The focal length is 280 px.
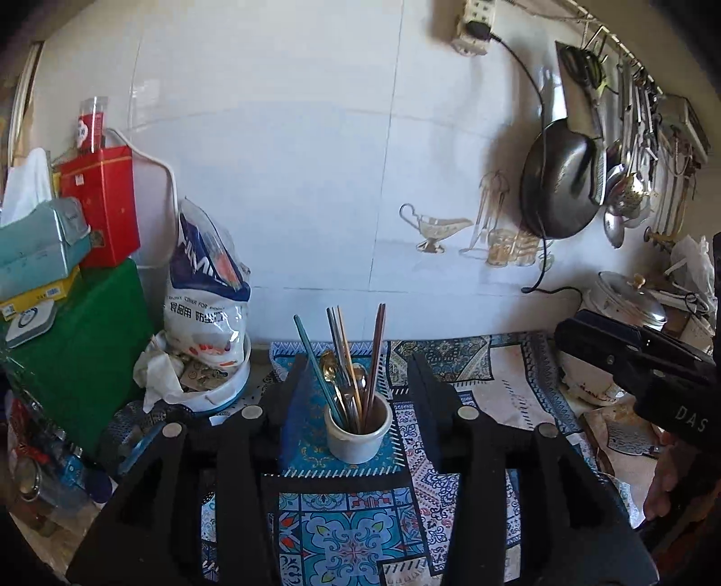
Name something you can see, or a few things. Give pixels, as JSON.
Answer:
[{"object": "patterned table mat", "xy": [347, 537]}]

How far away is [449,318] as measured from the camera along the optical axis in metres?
0.545

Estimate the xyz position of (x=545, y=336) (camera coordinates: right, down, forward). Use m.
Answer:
(0.476, 0.119, 0.591)

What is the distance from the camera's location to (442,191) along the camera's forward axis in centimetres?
41.5

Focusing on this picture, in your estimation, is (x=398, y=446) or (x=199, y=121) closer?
(x=199, y=121)

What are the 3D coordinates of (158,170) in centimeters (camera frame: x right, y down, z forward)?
(-33.1, -19.7, 33.1)

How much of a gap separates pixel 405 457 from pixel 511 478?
7.65 inches

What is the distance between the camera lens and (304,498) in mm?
306

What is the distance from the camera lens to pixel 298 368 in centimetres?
11.3

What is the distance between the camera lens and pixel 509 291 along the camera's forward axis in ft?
1.747

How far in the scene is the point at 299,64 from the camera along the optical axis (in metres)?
0.292

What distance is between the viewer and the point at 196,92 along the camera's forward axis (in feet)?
0.930

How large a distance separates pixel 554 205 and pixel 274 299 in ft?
1.697

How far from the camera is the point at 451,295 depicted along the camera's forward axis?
1.696ft

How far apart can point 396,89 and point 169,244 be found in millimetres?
446

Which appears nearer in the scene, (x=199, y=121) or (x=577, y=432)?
(x=199, y=121)

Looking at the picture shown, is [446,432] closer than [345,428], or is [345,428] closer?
[446,432]

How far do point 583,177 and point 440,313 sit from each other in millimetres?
386
